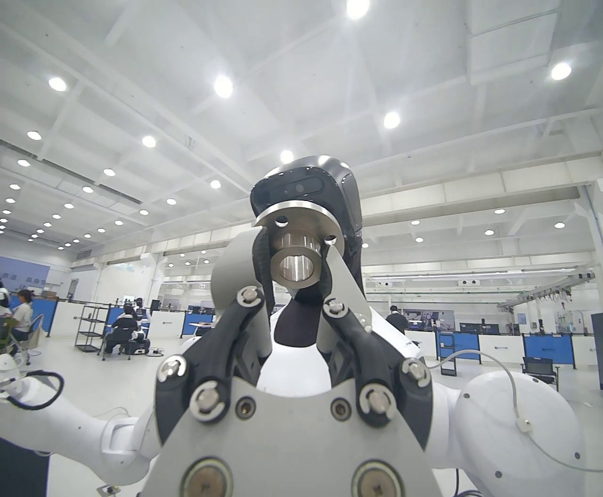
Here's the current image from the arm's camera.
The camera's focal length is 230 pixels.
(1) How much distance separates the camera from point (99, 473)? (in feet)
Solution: 1.3
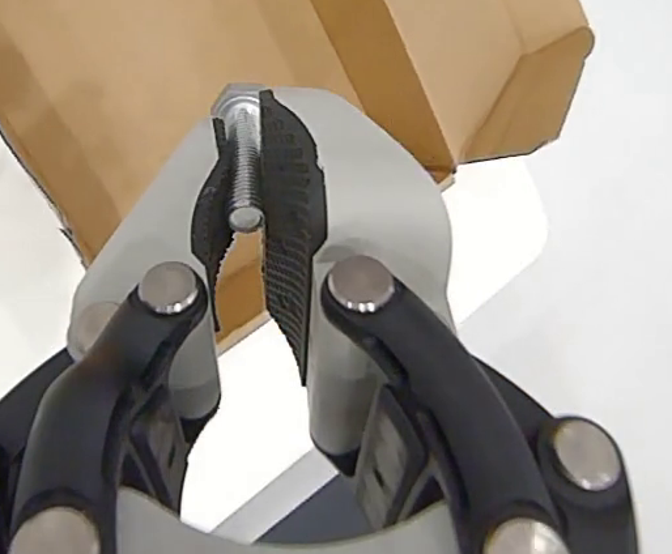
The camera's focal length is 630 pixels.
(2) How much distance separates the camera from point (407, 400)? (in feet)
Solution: 0.3
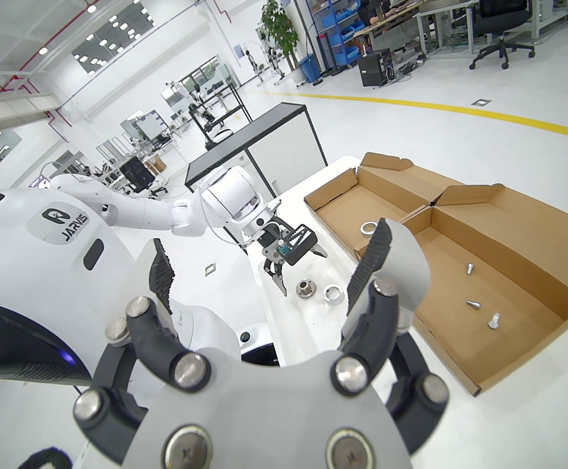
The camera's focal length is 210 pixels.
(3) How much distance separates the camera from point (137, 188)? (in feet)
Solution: 11.8
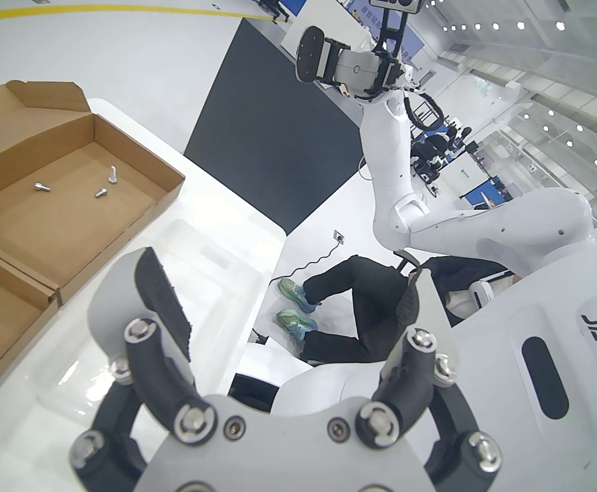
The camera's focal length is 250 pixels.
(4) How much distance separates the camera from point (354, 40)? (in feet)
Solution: 3.1
